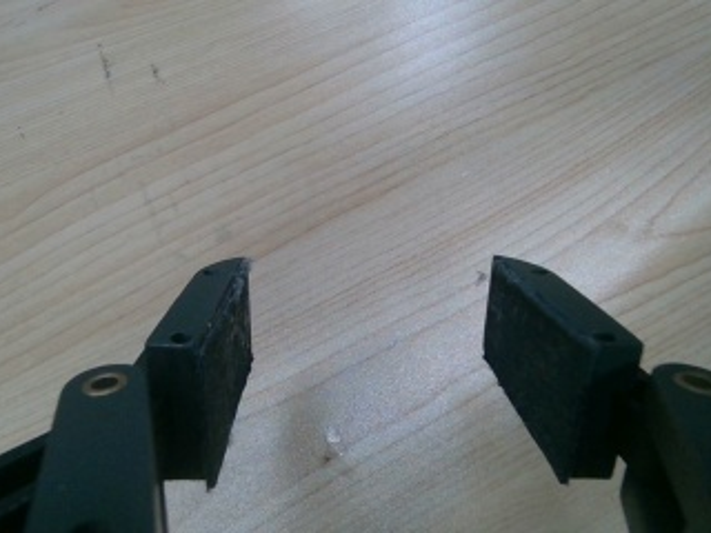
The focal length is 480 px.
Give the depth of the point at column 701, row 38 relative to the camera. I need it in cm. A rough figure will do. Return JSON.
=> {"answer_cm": 19}
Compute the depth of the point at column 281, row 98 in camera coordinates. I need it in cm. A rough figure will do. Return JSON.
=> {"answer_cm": 20}
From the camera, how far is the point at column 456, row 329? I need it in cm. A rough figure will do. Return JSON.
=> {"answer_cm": 14}
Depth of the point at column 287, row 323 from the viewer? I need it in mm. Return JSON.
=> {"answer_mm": 147}
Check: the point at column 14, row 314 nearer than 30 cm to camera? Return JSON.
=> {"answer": true}
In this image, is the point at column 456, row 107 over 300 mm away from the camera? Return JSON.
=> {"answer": false}
